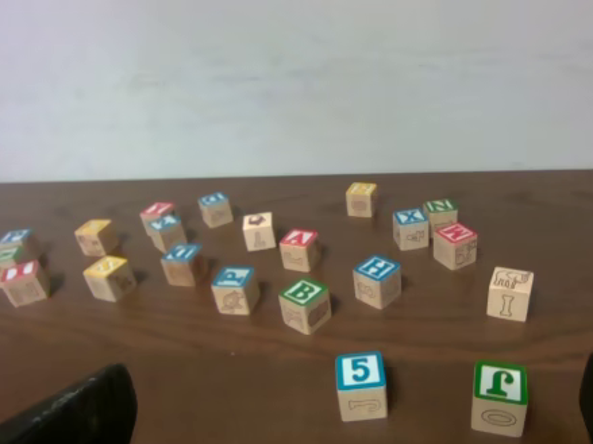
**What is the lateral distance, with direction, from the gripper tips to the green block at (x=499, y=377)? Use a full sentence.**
Lining my fingers up with the green block at (x=499, y=377) takes a sideways move of 8.9 cm right.

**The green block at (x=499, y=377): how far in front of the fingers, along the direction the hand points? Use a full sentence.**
The axial distance from the jaws to the green block at (x=499, y=377) is 13.5 cm.

